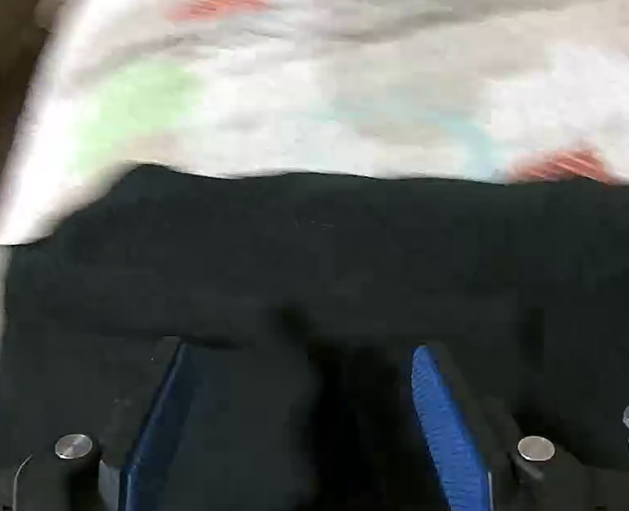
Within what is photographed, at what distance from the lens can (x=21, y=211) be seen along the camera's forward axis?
0.322m

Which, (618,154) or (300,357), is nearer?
(300,357)

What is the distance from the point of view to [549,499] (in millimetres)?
63

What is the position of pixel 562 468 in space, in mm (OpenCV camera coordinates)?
(39, 34, 68)

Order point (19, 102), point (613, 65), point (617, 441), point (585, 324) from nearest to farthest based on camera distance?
point (617, 441), point (585, 324), point (613, 65), point (19, 102)

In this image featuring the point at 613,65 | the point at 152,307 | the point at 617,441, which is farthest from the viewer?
the point at 613,65

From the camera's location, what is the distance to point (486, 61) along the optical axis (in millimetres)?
246

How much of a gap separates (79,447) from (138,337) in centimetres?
10.9

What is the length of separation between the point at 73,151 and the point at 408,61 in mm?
231

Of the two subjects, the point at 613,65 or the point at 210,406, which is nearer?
the point at 210,406

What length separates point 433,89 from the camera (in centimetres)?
25.1

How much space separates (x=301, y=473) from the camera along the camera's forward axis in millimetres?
140

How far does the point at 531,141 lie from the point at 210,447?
0.635 ft

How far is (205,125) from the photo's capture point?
0.936ft

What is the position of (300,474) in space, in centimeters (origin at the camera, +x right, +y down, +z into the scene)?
(-0.4, 6.5, 14.0)

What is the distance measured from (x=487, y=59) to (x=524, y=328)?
161 mm

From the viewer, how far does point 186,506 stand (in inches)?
5.57

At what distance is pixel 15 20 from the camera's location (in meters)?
0.485

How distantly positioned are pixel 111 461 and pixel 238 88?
257mm

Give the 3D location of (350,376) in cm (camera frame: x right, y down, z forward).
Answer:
(1.1, 3.9, 15.9)

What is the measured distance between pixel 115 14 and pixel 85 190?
18.1 centimetres

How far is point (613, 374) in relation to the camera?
0.140m

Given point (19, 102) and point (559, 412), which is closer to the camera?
point (559, 412)
